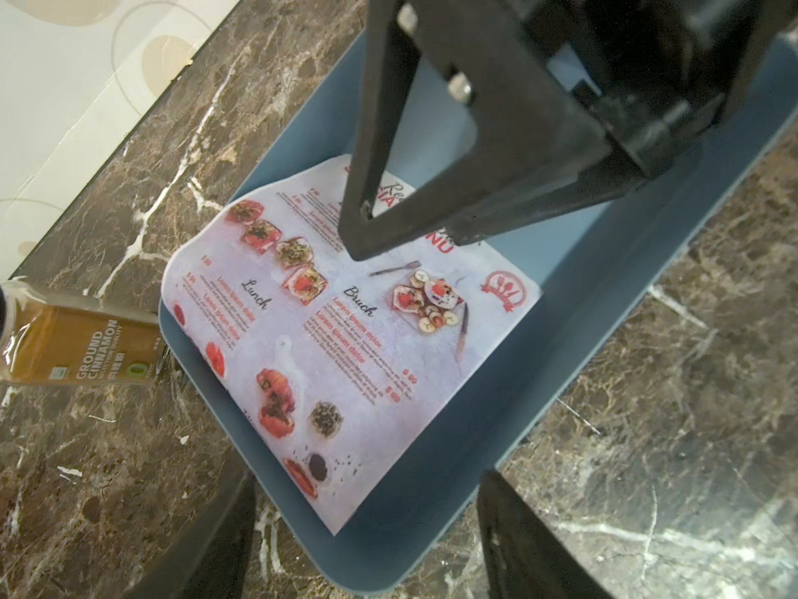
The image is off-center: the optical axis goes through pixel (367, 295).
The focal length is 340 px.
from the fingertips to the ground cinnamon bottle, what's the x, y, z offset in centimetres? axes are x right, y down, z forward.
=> (-16.2, -3.3, 6.9)
